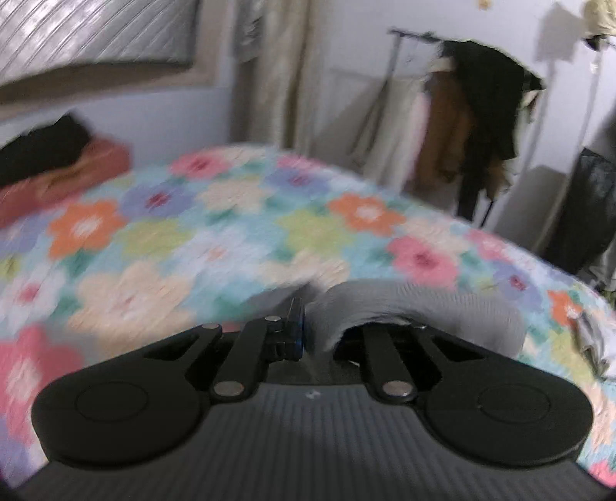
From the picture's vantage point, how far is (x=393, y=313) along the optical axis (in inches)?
4.04

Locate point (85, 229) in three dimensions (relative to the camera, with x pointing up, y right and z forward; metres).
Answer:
(0.017, -0.343, 0.335)

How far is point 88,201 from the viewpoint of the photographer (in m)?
0.390

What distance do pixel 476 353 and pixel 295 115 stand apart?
1.361 metres

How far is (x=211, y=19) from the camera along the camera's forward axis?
0.899 m

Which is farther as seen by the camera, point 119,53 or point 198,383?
point 119,53

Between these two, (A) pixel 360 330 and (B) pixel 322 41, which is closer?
(A) pixel 360 330

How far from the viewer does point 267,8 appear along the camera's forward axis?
857 millimetres

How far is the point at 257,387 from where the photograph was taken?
0.202 feet

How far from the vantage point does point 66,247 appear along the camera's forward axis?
0.303 m

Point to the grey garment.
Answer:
(416,308)

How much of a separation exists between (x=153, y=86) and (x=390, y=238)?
104.4 centimetres

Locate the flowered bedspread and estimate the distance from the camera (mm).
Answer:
[231, 239], 342 mm

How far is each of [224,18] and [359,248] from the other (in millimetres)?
1177

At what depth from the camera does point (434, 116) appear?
34.17 inches

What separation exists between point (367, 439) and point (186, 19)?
1.291m

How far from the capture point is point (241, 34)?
2.911ft

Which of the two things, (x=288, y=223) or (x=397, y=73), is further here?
(x=397, y=73)

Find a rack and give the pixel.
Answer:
(474,127)

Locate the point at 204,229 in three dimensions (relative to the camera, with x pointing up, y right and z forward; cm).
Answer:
(1.5, -13.8, 35.3)

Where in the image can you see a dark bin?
(589, 208)
